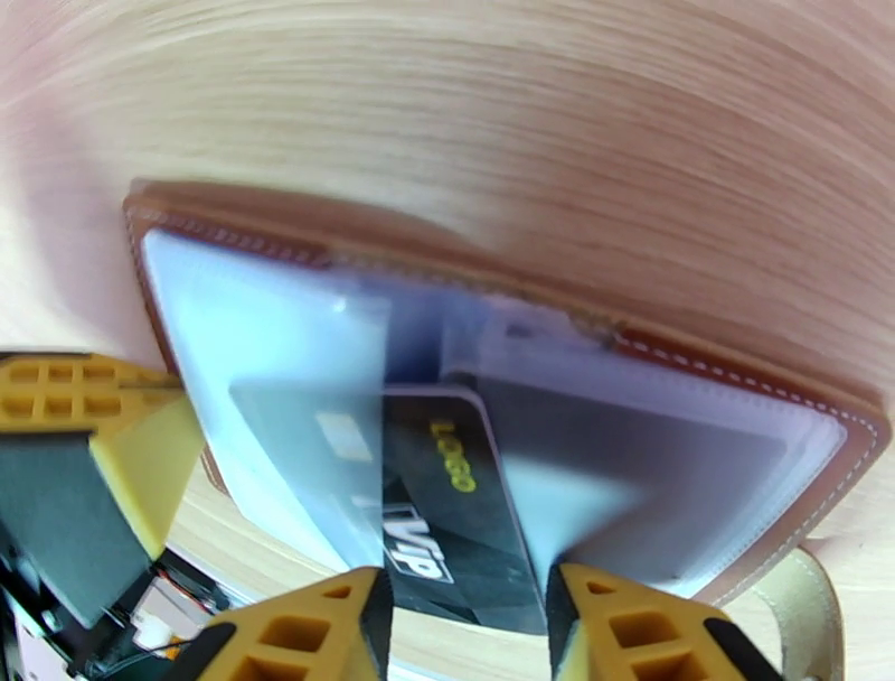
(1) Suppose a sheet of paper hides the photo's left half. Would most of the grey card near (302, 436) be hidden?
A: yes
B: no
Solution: A: yes
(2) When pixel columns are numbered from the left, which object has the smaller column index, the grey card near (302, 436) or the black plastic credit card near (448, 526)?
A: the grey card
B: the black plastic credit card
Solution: A: the grey card
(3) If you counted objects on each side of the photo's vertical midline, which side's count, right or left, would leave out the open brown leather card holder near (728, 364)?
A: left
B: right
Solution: A: left
